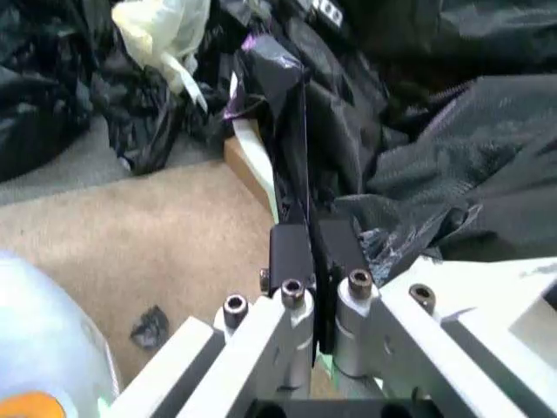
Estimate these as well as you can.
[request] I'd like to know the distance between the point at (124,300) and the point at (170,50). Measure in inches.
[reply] 22.3
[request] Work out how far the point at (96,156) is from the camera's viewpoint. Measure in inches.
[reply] 30.7
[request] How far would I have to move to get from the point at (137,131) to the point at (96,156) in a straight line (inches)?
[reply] 5.3
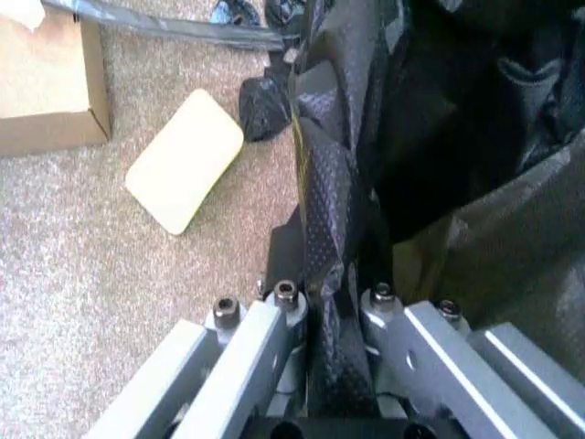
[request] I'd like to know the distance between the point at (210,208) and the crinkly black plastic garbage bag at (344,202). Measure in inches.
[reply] 10.2
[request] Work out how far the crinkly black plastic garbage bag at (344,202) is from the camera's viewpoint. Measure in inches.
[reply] 3.6
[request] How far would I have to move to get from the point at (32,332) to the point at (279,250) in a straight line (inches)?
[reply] 11.0
